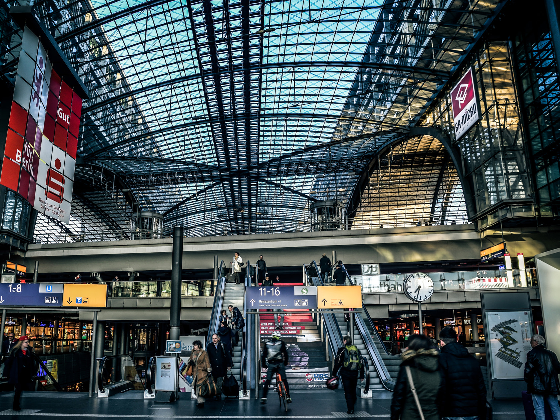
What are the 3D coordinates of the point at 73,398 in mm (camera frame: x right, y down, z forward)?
(-5077, 4651, 10661)

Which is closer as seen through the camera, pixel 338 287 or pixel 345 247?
pixel 338 287

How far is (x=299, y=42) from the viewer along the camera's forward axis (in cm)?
2948

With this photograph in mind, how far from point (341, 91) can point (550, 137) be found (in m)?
15.7

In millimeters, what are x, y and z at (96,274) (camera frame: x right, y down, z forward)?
(-15281, 5373, 36212)

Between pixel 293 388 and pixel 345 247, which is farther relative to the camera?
pixel 345 247

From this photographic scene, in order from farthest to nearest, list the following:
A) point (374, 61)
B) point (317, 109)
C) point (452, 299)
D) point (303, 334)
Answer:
point (317, 109), point (374, 61), point (452, 299), point (303, 334)

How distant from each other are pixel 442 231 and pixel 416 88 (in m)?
10.9

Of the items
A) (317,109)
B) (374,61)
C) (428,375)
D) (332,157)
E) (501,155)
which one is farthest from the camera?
(332,157)

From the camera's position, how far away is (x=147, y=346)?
46.8 meters

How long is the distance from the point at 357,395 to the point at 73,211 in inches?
2133

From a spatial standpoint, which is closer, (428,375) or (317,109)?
(428,375)

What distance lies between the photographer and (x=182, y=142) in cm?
4219

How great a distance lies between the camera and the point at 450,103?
32.8 meters

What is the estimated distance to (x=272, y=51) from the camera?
30485mm

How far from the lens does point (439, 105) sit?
3485 cm

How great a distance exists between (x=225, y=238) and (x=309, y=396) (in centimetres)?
2388

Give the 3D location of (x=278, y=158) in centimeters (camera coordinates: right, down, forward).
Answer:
(-12, -516, 4459)

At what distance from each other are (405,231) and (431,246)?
2139 mm

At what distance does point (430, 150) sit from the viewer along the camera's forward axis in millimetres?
46189

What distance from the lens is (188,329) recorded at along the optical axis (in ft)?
152

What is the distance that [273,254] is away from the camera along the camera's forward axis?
3424cm

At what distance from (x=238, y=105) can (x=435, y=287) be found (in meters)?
22.1
